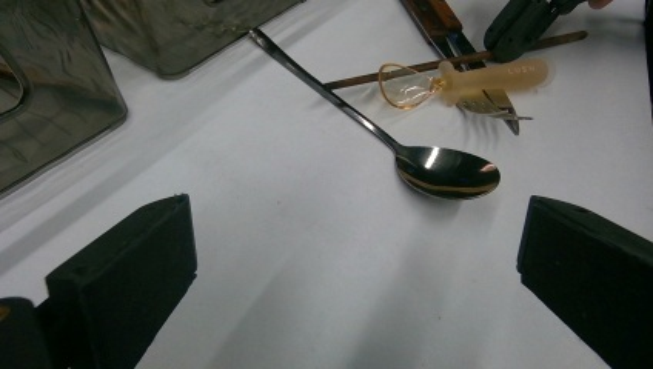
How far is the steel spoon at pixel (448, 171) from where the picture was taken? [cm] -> 15.6cm from the camera.
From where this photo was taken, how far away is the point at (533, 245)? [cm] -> Around 7.6cm.
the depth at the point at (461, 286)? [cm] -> Estimated at 14.0cm.
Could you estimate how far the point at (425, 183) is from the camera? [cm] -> That's 15.5cm.
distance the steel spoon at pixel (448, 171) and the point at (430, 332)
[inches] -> Close to 2.8in.
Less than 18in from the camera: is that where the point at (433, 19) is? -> yes
